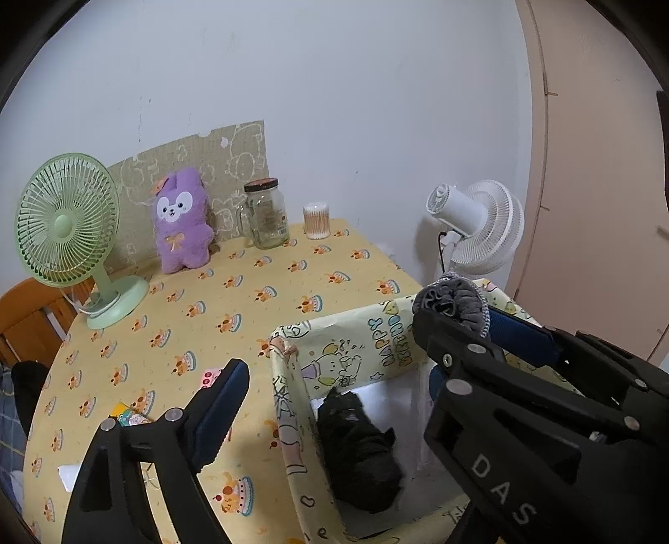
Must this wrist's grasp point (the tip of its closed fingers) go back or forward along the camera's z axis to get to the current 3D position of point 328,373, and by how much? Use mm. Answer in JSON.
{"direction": "forward", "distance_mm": 71}

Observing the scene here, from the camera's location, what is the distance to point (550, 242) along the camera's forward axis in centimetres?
80.2

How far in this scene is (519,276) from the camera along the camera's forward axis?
1.03m

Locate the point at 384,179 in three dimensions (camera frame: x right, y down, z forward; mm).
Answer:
(132, -317, 665)

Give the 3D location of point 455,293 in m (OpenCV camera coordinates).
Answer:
(0.060, 0.000, 0.122)

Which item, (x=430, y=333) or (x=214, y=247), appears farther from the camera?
(x=214, y=247)

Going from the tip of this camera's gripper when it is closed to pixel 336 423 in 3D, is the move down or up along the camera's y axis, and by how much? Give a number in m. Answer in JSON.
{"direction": "down", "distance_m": 0.062}

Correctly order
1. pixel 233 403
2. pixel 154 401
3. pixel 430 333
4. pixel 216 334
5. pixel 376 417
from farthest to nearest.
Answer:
1. pixel 216 334
2. pixel 154 401
3. pixel 376 417
4. pixel 430 333
5. pixel 233 403

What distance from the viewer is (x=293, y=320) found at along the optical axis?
33.4cm

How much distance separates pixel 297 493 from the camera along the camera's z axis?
8.5 centimetres

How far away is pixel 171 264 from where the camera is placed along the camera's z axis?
0.46m

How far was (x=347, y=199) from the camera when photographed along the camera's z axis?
660mm

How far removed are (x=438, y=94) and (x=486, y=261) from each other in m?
0.52

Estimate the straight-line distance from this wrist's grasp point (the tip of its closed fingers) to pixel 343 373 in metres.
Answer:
0.08

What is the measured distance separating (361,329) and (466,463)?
0.14m

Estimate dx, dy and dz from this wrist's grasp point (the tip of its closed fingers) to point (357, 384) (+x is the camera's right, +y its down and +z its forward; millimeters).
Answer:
(18, 47, 88)

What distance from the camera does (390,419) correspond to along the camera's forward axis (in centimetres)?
19.8

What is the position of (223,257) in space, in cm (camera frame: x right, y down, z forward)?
(-24.5, -7.6, 51.5)

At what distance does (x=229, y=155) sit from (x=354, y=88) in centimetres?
35.0

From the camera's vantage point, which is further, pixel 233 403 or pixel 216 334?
pixel 216 334

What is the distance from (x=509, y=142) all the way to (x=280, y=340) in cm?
110.8

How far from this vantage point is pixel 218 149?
47.9cm

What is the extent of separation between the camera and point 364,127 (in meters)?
0.57

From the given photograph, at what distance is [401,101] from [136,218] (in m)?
0.75

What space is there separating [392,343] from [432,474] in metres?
0.12

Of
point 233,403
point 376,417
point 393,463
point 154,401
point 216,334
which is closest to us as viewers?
point 233,403

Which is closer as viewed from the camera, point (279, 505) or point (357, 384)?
point (279, 505)
